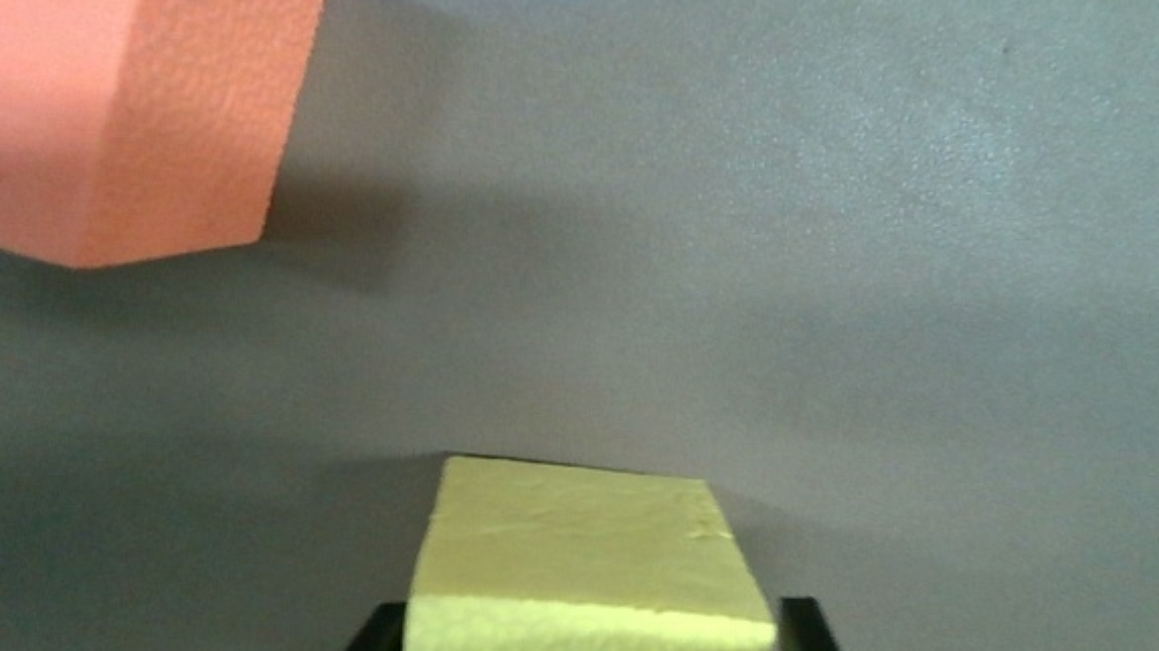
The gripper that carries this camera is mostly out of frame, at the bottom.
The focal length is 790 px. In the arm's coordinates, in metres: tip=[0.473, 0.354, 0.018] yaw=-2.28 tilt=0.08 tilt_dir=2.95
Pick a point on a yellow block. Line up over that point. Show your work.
Yellow block: at (587, 631)
Where the gripper would land: (600, 625)
Error right in the image: about -0.001 m
Error up in the image: about 0.024 m
Image right, in the arm's axes = (cos(yaw), sin(yaw)) = (cos(-2.28), sin(-2.28)) = (-0.651, -0.759)
Image up, in the arm's axes = (-sin(yaw), cos(yaw)) = (0.759, -0.651)
Move = error right * image right + error up * image up = -0.001 * (-0.651, -0.759) + 0.024 * (0.759, -0.651) = (0.019, -0.015) m
New position = tip + move = (0.473, 0.354) + (0.019, -0.015) = (0.492, 0.339) m
Distance to move = sqrt(0.019^2 + (-0.015)^2) = 0.024 m
Lined up to begin with (within 0.02 m)? 0.024 >= 0.02, so no
